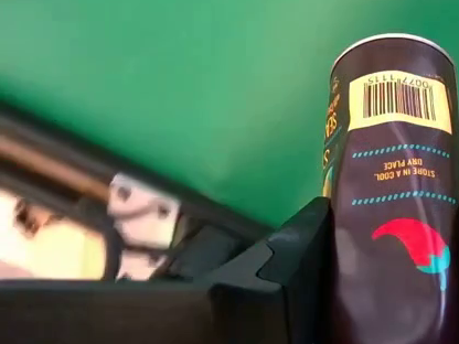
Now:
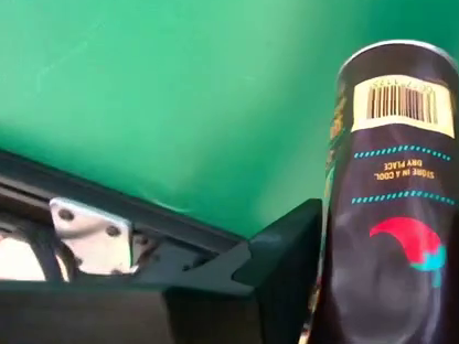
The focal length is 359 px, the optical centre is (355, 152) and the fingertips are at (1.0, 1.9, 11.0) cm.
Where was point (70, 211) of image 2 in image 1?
[126, 191]
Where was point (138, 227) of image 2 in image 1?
[184, 210]
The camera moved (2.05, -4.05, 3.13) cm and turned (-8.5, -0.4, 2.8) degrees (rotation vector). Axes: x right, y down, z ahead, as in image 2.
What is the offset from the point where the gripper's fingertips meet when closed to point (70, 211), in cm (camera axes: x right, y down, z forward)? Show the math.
In image 1: (126, 191)
Lens distortion: small
With the camera's turn undone = (126, 191) rotated by (8.5, 0.4, -2.8) degrees = (132, 148)
Shift in y = 148 - 211 = -63 px
Pixels from centre = 148 - 152 = -4 px
Depth = (focal length * move down - pixels from centre * move ahead) / shift = (359 * (-4.05) - (-4) * 3.13) / (-63) = (-1453.95 - (-12.52)) / (-63) = -1441.43 / (-63) = 22.9 cm
Right of the camera: about -18.5 cm
Down from the camera: about 3.8 cm
Offset = (right, down, depth) - fingertips = (-18.5, 3.8, 22.9) - (1.0, 1.9, 11.0) = (-19.5, 1.9, 11.9) cm
If I closed now, would that point be between the fingertips? no
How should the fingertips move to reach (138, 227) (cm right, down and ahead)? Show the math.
In image 1: (184, 210)
Lens distortion: small
With the camera's turn undone = (184, 210) rotated by (8.5, 0.4, -2.8) degrees = (191, 164)
Shift in y = 164 - 227 = -63 px
Pixels from centre = 164 - 152 = 12 px
Depth = (focal length * move down - pixels from centre * move ahead) / shift = (359 * (-4.05) - 12 * 3.13) / (-63) = (-1453.95 - 37.56) / (-63) = -1491.51 / (-63) = 23.7 cm
Right of the camera: about -14.5 cm
Down from the camera: about 5.0 cm
Offset = (right, down, depth) - fingertips = (-14.5, 5.0, 23.7) - (1.0, 1.9, 11.0) = (-15.5, 3.1, 12.7) cm
If I closed now, would that point be between the fingertips? no
